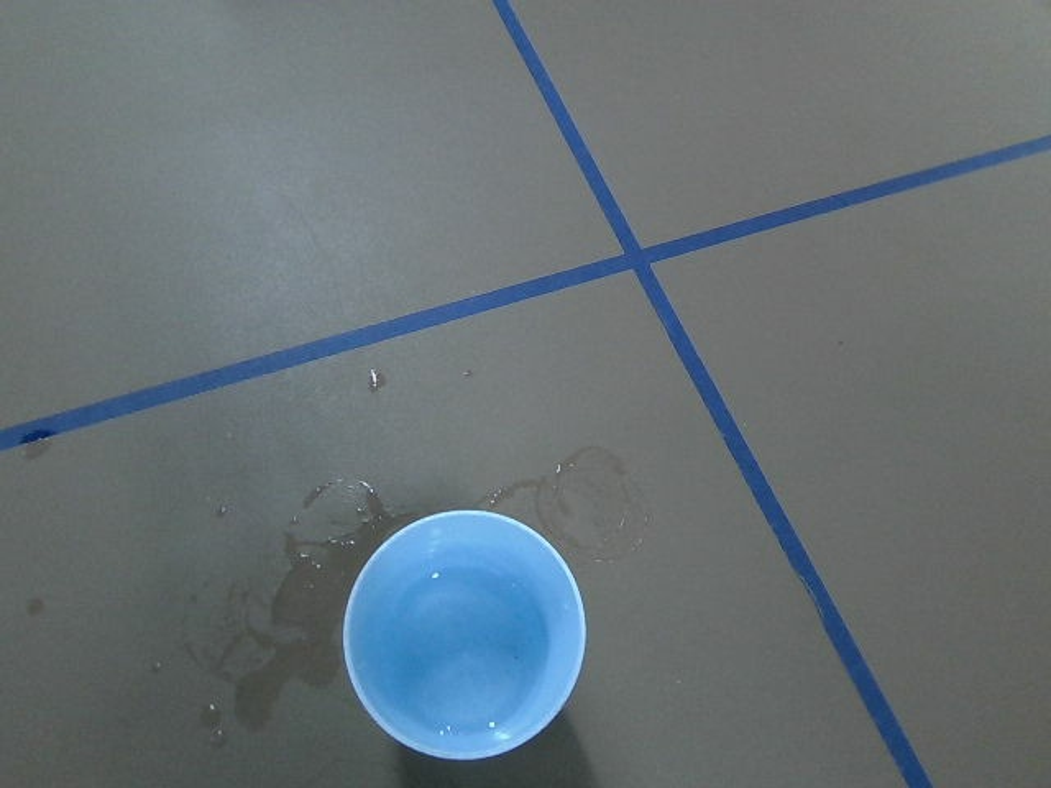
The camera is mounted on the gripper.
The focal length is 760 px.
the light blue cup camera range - 31 centimetres
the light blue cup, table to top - 8 centimetres
